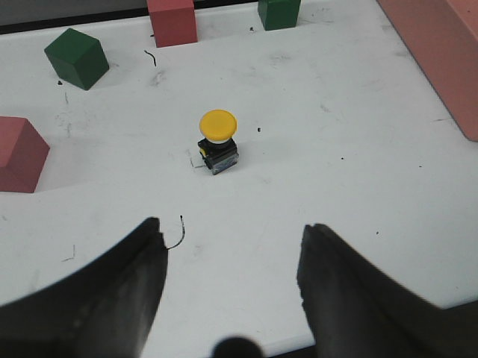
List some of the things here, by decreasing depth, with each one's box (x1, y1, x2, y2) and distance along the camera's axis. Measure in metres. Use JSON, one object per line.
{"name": "red block", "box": [147, 0, 197, 47], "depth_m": 0.493}
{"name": "red box", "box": [377, 0, 478, 141], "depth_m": 0.461}
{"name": "green block", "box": [44, 28, 109, 90], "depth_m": 0.445}
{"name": "red block", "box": [0, 116, 49, 192], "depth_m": 0.385}
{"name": "yellow push button", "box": [199, 110, 238, 142], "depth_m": 0.369}

